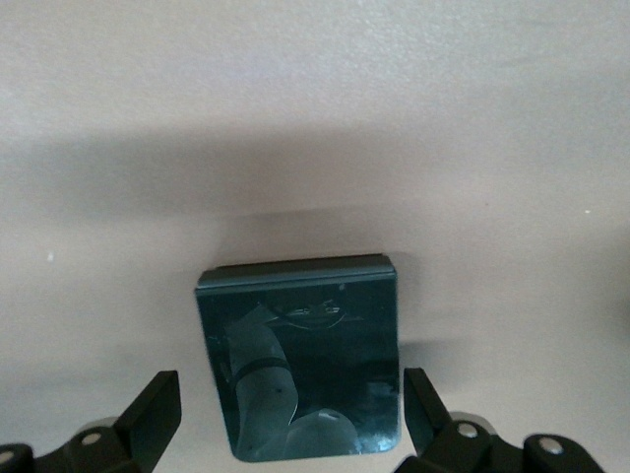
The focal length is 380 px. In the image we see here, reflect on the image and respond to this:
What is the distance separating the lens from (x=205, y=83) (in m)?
0.125

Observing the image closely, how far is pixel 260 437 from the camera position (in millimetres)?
154

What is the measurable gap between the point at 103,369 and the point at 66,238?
0.059m

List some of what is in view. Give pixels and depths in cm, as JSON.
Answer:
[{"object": "phone", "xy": [300, 365], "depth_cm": 14.4}]

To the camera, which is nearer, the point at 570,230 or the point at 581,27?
the point at 581,27

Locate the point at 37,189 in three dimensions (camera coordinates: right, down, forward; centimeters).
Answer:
(-10.1, -1.7, 13.6)

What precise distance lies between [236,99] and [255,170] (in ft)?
0.081

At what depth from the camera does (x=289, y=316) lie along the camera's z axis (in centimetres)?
13.8

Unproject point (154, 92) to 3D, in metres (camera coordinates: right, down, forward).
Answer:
(-0.054, -0.049, 0.126)

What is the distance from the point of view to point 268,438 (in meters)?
0.154

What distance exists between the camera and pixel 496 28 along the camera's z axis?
0.120m

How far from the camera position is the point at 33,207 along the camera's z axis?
0.138 meters

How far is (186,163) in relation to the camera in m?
0.134

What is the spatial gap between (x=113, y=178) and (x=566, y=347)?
0.191 m

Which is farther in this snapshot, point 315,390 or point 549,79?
point 315,390

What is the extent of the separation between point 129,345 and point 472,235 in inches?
5.70

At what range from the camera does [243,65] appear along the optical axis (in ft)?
0.405
